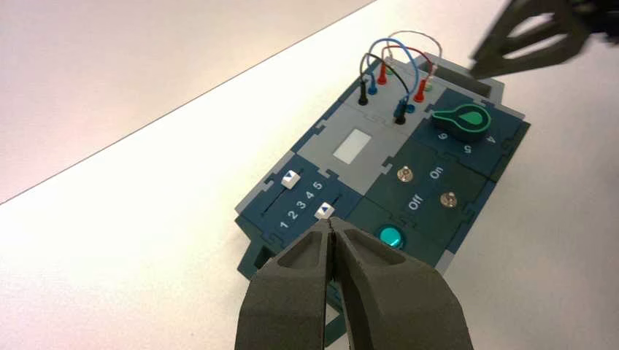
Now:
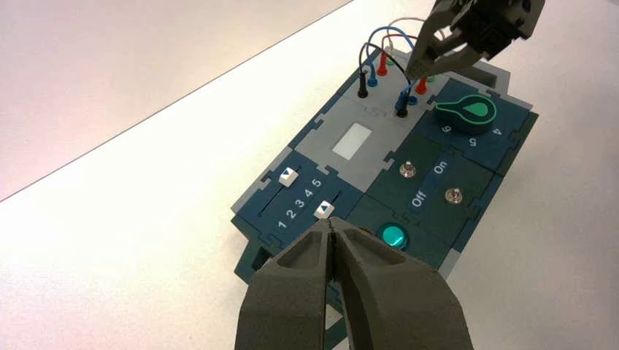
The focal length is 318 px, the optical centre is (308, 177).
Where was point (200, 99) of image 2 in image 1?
[205, 104]
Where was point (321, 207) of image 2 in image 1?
[322, 208]
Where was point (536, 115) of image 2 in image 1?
[528, 124]
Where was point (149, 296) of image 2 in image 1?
[152, 293]
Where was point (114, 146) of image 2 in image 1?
[120, 148]
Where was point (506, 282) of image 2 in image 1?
[500, 285]
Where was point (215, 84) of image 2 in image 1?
[220, 90]
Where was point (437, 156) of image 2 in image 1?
[433, 162]
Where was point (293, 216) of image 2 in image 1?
[295, 216]
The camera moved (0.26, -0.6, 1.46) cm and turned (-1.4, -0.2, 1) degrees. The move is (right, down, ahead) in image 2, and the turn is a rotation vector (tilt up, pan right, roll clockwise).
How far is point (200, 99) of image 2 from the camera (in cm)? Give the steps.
Same point in image 1: (205, 104)
Lens distortion: small
Corrected for the turn = (205, 104) rotated by (1.4, 0.2, -1) degrees = (204, 98)
Parallax in x = 204 - 200 = 4 px, too small to triangulate
Estimated depth ~ 53.8 cm
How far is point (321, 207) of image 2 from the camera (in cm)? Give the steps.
Same point in image 1: (322, 208)
Lens distortion: small
Corrected for the turn = (322, 208) rotated by (1.4, 0.2, -1) degrees = (324, 200)
Parallax in y = 200 - 207 = -7 px, too small to triangulate
Estimated depth ~ 32.8 cm
